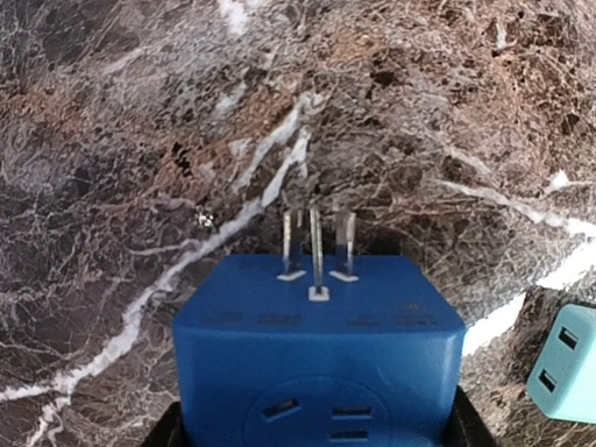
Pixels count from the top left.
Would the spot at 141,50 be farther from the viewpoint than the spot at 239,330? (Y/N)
Y
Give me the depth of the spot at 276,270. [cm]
11.0 centimetres
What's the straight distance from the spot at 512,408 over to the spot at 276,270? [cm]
11.9 centimetres
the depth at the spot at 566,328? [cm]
12.2 centimetres
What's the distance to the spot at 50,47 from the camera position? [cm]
12.0 centimetres
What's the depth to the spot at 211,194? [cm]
12.8 centimetres
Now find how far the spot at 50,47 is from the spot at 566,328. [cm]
22.0 centimetres
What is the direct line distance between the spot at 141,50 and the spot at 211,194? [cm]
5.6 centimetres
